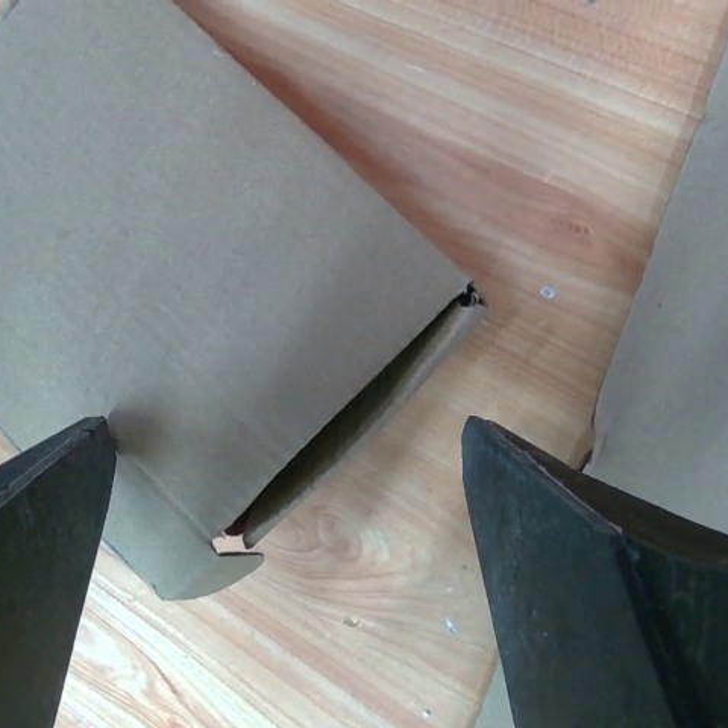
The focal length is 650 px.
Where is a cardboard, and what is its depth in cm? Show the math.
Pixel: (143, 264)
Edges: (0, 428), (290, 113)
Size in the image = √((290 - 0)² + (428 - 113)²) = 428 px
Physical size ≈ 10.1 cm
Depth = focal length · physical size / size in the image = 650 · 10.1 / 428 = 15.3 cm
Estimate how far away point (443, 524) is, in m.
0.172
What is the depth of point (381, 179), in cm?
16.3
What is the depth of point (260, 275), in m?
0.141
